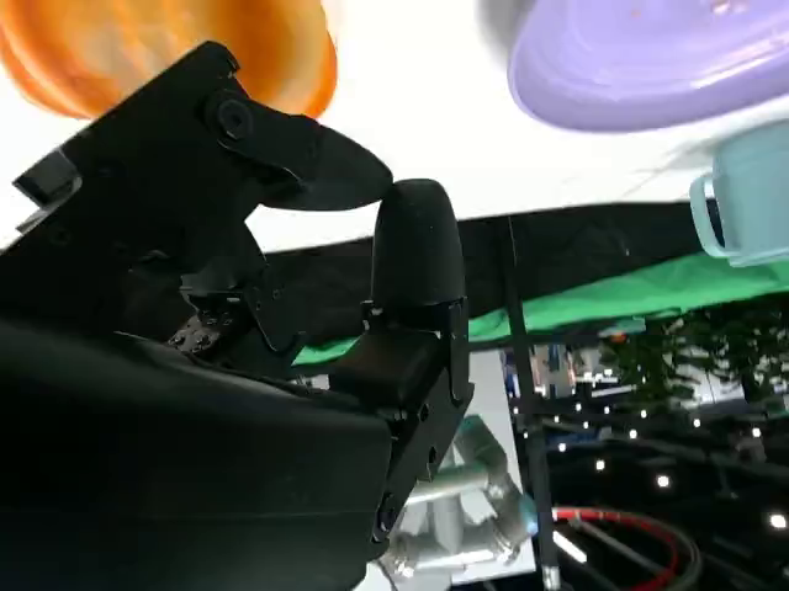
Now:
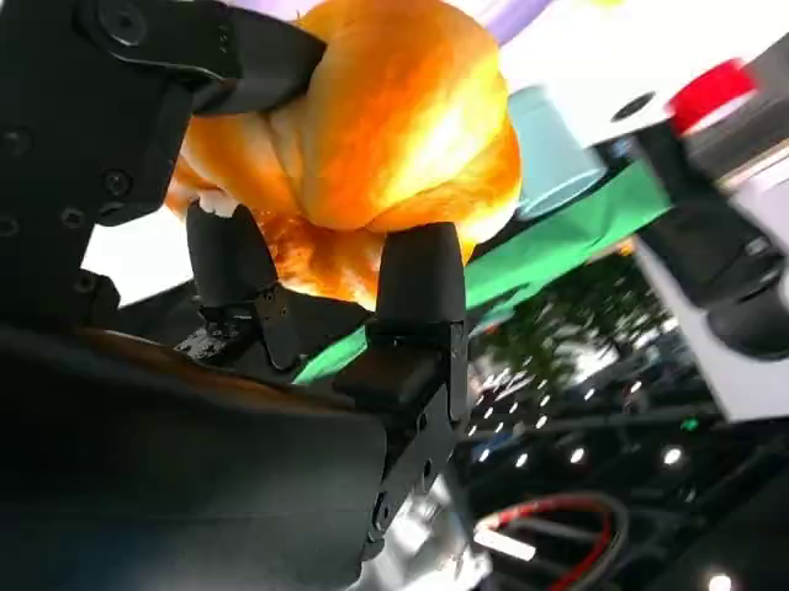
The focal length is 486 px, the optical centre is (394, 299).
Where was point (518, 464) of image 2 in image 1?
[597, 468]
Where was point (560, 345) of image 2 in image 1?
[682, 365]
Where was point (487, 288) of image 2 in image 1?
[638, 303]
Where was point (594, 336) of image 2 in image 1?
[726, 368]
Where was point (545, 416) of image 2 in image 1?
[635, 430]
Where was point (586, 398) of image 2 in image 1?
[694, 426]
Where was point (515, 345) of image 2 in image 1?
[630, 350]
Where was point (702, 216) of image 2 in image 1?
out of view
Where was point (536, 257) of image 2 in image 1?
[702, 284]
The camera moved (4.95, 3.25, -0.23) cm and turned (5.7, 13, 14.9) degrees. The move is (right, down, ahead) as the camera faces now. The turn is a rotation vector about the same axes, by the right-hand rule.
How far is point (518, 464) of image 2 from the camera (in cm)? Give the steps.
Match in image 1: (597, 468)
Lens distortion: small
Corrected for the turn = (597, 468) rotated by (-5.7, -13, -14.9) degrees = (523, 466)
Shift in x = 523 - 518 = 5 px, too small to triangulate
Depth by eye ~ 528.4 cm
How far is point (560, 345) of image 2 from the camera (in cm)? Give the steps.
Match in image 1: (682, 365)
Lens distortion: small
Corrected for the turn = (682, 365) rotated by (-5.7, -13, -14.9) degrees = (564, 349)
Shift in x = 564 - 560 = 4 px, too small to triangulate
Depth by eye ~ 441.9 cm
